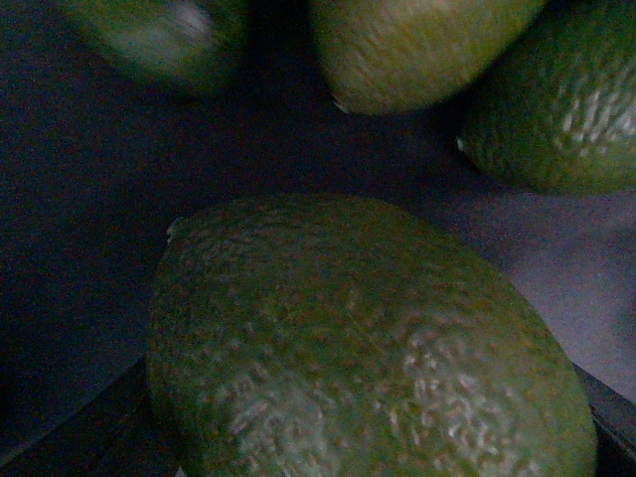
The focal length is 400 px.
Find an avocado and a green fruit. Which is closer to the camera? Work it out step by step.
Avocado: pixel (398, 55), depth ~ 10.4 cm
Green fruit: pixel (330, 338), depth ~ 5.6 cm
Depths: 5.6 < 10.4
Closer to the camera: green fruit
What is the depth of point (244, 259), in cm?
6.6
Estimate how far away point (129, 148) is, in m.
0.166
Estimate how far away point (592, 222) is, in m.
0.137
